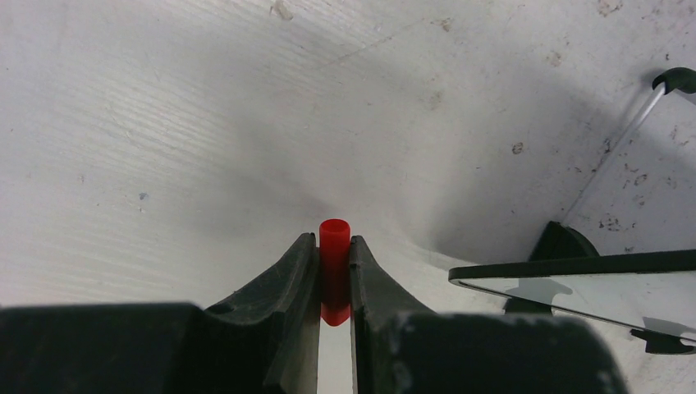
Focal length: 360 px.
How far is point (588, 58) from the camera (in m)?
0.178
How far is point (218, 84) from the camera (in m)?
0.143
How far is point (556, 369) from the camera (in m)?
0.030
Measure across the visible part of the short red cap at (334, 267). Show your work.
Physical size ≈ 4.1 cm
Endpoints: (334, 218), (334, 326)
Size in pixels = 326 − 218 = 108 px
